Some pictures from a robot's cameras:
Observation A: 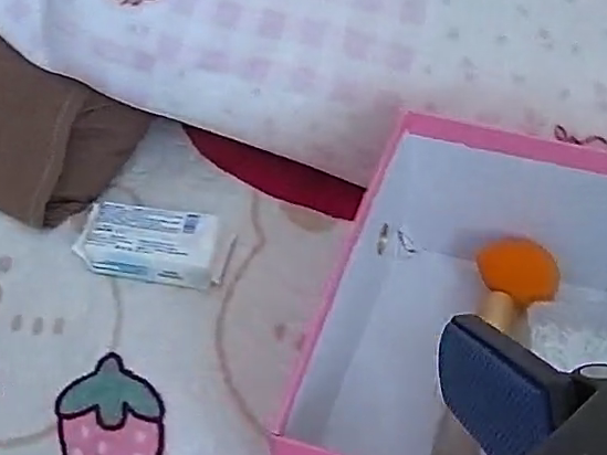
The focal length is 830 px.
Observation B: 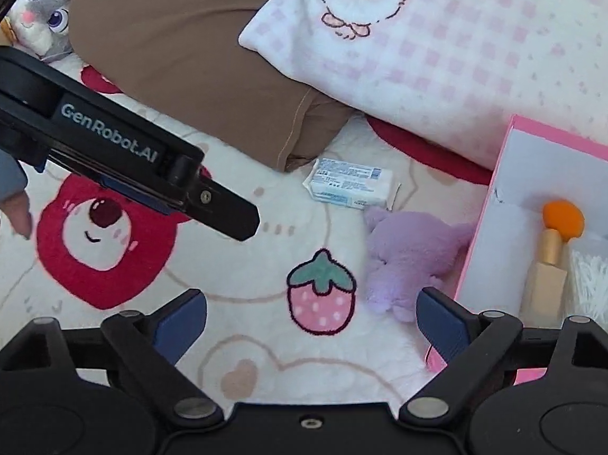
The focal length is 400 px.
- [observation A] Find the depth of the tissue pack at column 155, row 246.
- Estimated at 48.8 cm.
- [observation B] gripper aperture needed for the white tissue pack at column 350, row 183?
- I'd estimate 4.5 cm.
